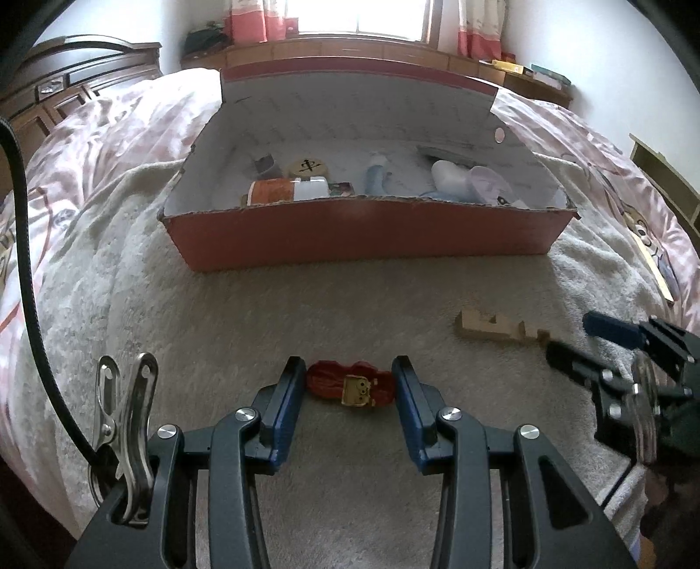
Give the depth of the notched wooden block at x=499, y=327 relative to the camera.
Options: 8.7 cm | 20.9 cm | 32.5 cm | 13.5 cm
13.5 cm
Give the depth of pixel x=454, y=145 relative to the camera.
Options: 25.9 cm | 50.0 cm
25.9 cm
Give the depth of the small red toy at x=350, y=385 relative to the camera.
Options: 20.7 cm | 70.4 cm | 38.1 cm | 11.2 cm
11.2 cm
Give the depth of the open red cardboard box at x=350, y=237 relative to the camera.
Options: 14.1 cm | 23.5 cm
14.1 cm
